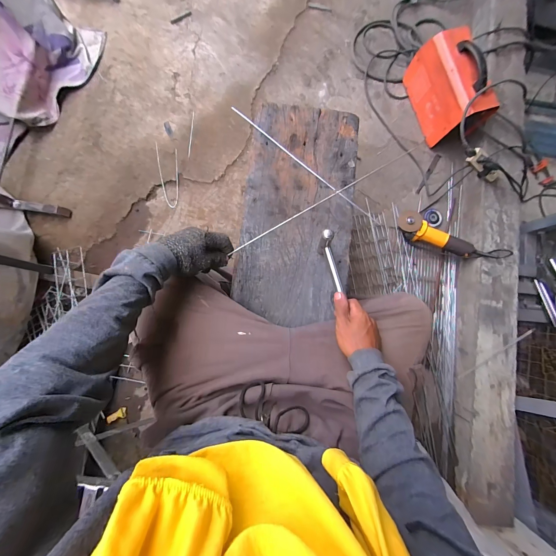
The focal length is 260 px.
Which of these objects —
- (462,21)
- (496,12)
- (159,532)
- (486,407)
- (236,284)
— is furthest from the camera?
(462,21)

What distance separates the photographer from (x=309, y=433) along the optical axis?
40.5 cm

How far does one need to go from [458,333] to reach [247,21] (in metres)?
1.555

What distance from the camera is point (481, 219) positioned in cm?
94.4

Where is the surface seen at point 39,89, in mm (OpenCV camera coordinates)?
(-913, -723, 1007)

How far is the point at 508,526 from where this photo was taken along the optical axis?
817mm

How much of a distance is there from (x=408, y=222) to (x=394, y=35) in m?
0.848

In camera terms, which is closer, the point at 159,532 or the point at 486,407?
the point at 159,532

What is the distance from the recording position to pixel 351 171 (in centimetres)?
61.4

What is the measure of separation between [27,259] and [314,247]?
92.2cm

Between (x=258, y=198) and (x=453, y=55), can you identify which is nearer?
(x=258, y=198)

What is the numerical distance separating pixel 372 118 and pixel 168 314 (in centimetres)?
110.6

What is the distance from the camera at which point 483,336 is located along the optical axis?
886mm

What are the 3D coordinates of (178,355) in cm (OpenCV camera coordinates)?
(-16.8, 13.1, 44.3)

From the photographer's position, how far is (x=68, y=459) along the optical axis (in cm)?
23.7

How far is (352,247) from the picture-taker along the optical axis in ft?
3.266

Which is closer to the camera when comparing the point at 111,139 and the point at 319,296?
the point at 319,296

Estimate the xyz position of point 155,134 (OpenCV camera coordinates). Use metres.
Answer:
(-0.485, -0.566, 1.039)

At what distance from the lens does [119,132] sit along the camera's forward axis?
40.90 inches

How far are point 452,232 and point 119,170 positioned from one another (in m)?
1.340

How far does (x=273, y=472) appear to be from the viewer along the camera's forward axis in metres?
0.266

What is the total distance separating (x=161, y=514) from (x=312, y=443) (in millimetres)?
235

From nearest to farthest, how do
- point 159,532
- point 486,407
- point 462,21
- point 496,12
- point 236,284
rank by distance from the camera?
point 159,532 < point 236,284 < point 486,407 < point 496,12 < point 462,21
